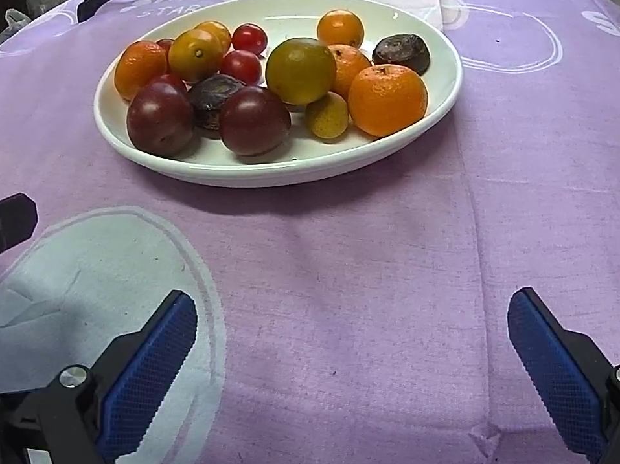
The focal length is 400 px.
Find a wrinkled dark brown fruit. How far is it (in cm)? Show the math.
Pixel: (403, 49)
Edge pixels: (377, 45), (430, 58)
Size in pixels = sqrt((430 - 377)**2 + (58 - 45)**2) = 55 px
Physical size ~ 4.0 cm
Depth = focal length * physical size / size in pixels = 400 * 4.0 / 55 = 29.1 cm
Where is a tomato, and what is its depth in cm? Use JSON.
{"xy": [248, 37], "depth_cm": 29.3}
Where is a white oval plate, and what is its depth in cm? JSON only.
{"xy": [284, 17], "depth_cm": 34.5}
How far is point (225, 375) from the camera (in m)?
0.14
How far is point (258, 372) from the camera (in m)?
0.14
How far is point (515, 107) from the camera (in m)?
0.26
